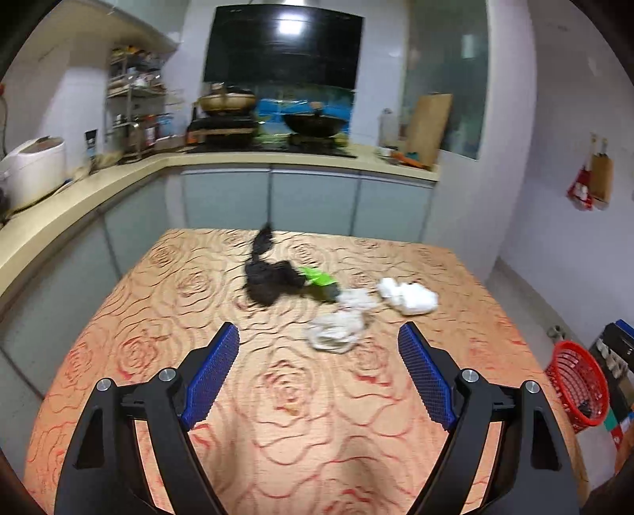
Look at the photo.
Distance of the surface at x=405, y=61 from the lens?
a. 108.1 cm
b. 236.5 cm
a.
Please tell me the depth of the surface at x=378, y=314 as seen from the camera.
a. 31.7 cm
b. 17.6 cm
a.
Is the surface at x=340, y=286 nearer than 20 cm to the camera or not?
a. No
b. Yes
a.
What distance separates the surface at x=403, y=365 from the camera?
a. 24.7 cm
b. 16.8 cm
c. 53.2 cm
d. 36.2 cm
a.
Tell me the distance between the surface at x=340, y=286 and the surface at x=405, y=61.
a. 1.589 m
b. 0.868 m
a.
